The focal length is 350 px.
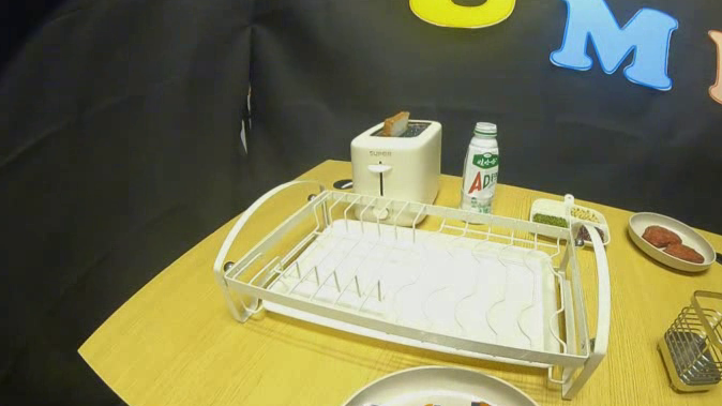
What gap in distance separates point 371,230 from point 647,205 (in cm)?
81.1

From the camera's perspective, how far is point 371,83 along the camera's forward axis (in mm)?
955

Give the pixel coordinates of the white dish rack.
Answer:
(595,301)

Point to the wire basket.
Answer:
[707,342]

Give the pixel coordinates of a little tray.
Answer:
(570, 217)

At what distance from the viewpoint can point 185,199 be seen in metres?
0.867

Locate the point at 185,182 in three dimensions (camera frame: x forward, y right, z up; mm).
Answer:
(860, -473, 86)

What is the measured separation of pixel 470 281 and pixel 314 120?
0.755 m

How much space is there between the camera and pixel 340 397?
0.922 ft

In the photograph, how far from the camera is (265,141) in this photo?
41.31 inches

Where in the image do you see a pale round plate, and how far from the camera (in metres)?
(520, 404), 0.226 metres

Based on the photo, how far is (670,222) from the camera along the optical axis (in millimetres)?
531

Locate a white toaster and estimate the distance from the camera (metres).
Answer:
(395, 160), 0.540 metres

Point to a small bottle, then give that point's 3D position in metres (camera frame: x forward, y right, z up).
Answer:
[481, 167], at (0.537, 0.187, 0.069)

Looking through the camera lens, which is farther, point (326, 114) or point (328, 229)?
point (326, 114)

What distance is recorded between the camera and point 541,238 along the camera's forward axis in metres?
0.512

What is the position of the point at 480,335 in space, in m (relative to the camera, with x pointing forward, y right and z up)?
(0.332, 0.124, -0.162)

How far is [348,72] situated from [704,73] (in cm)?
102.3

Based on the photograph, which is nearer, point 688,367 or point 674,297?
point 688,367

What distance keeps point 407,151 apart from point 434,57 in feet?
1.711

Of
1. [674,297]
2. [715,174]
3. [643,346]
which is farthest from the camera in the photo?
[715,174]

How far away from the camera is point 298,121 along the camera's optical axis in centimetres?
100.2

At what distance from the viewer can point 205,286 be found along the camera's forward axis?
1.563ft
